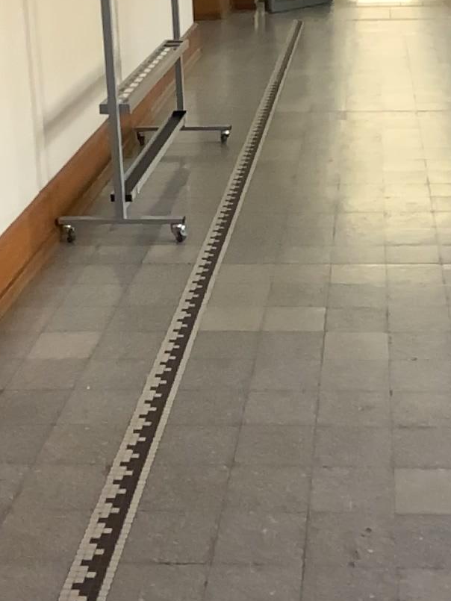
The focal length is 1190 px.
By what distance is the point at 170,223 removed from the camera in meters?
4.68

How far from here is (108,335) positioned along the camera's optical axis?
377cm

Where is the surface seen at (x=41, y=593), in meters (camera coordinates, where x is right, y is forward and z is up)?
(-0.38, 2.58, -0.60)

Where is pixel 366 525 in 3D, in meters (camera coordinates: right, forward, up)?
(0.32, 2.75, -0.50)

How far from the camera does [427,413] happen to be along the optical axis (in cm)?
322

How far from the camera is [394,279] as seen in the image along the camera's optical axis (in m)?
4.09

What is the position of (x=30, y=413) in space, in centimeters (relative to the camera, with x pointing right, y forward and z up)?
(-53, 332, -30)

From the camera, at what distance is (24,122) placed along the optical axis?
4430 millimetres

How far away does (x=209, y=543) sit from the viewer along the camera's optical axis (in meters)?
2.73

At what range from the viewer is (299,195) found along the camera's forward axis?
491 cm

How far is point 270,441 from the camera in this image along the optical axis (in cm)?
313

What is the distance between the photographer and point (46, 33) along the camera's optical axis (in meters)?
4.76
